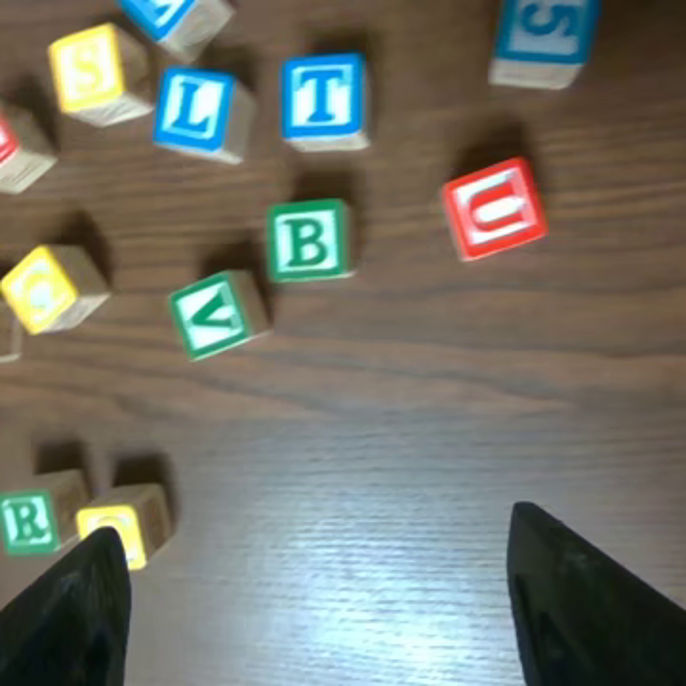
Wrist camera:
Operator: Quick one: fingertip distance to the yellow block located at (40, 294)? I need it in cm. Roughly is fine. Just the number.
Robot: 22
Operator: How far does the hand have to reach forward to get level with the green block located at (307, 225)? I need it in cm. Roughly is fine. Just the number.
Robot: 17
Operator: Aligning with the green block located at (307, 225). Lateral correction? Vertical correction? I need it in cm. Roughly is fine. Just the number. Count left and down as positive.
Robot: (0, -1)
